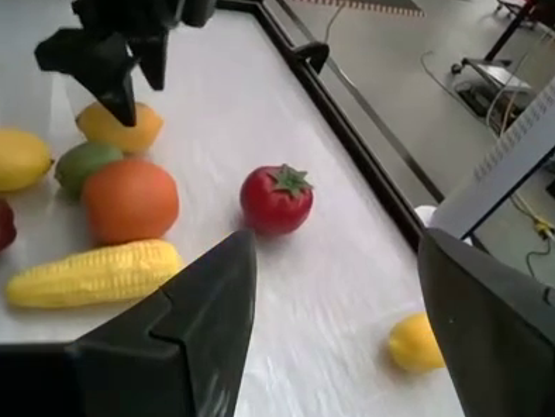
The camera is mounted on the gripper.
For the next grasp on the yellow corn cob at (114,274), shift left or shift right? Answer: left
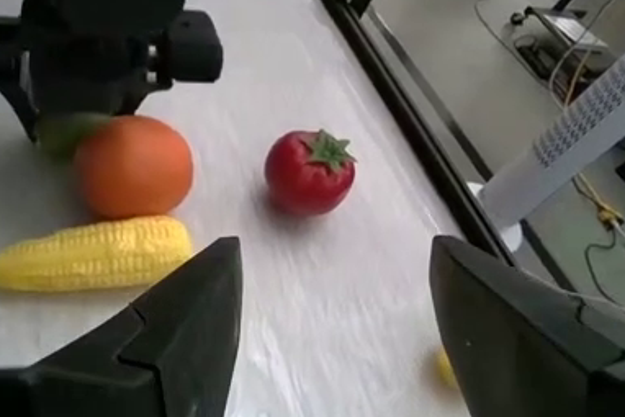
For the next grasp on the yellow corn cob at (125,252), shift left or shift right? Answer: left
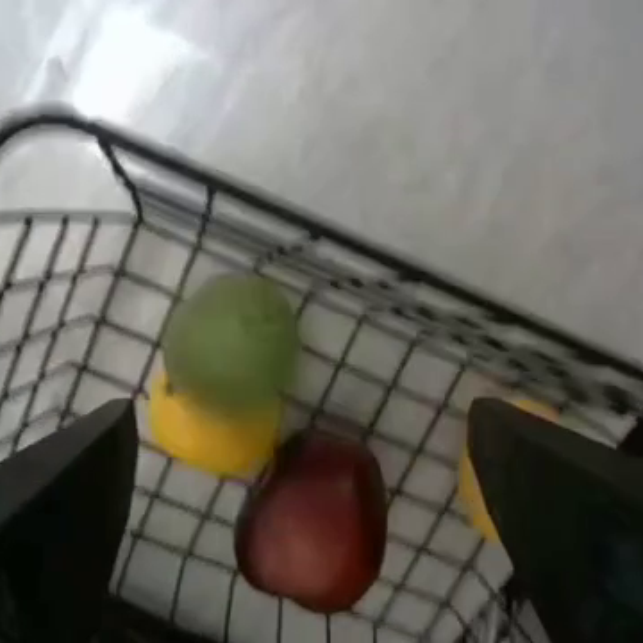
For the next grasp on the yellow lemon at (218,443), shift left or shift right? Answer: left
